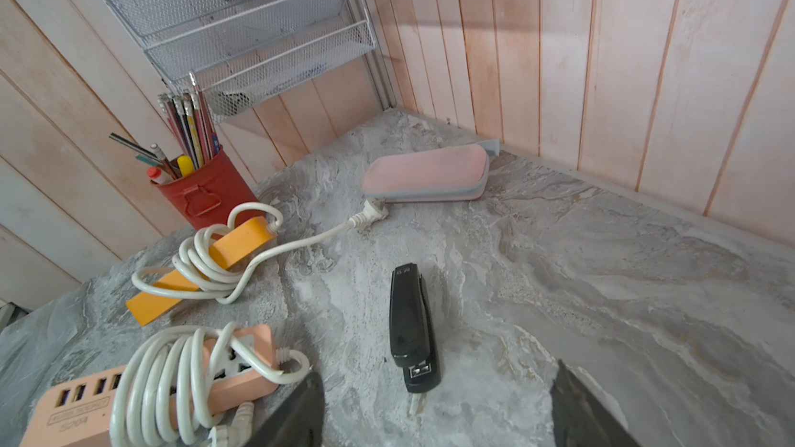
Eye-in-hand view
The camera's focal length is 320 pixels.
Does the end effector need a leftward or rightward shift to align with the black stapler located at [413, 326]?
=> left
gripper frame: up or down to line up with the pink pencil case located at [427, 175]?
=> down
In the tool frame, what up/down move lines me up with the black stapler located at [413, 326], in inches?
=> 4.0 in down
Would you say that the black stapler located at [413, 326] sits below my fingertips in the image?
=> no
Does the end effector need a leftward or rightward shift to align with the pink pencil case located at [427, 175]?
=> left
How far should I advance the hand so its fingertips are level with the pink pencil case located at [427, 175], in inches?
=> ~12.9 in
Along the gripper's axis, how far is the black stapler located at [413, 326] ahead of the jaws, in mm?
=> ~123 mm
